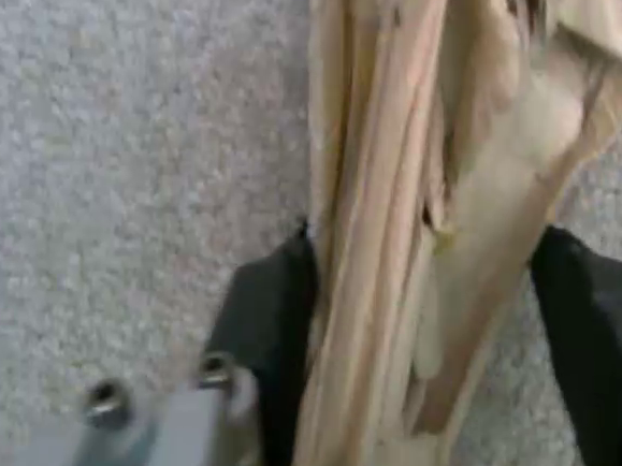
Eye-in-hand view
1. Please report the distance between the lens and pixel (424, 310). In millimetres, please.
117 mm.
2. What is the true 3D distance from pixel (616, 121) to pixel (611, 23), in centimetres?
1.8 cm.
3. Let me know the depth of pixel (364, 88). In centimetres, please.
11.7 cm.
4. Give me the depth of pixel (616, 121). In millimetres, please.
123 mm.
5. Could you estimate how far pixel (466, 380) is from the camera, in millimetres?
125 mm.
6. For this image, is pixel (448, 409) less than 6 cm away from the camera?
No.
